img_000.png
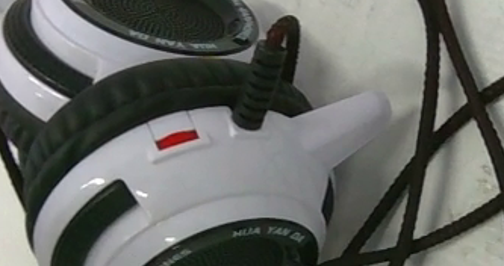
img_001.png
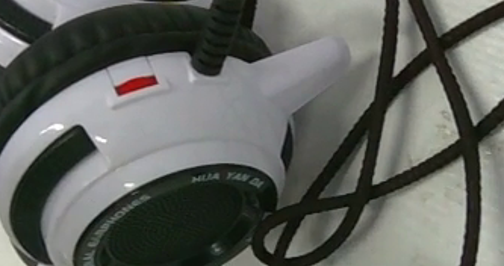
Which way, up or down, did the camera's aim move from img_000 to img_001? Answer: down
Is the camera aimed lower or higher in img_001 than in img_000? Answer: lower
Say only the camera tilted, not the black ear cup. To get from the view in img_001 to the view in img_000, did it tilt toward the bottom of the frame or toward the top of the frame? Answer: toward the top of the frame
